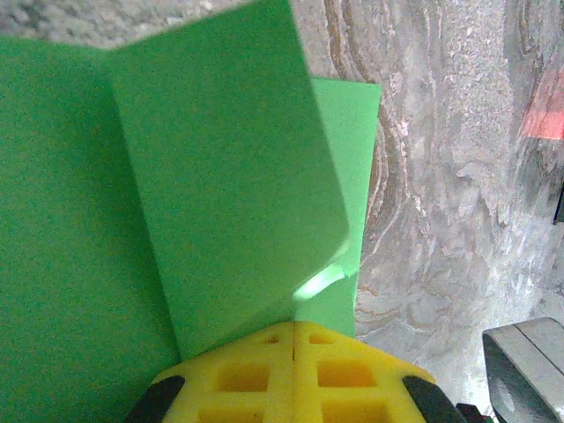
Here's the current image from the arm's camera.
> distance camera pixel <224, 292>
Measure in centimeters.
7.5 cm
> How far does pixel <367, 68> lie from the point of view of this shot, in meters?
0.087 m
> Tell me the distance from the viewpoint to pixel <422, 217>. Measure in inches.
5.3 in
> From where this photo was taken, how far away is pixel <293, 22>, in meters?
0.067 m
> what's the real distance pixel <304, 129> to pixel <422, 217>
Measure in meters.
0.078 m
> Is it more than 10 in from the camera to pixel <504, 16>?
no
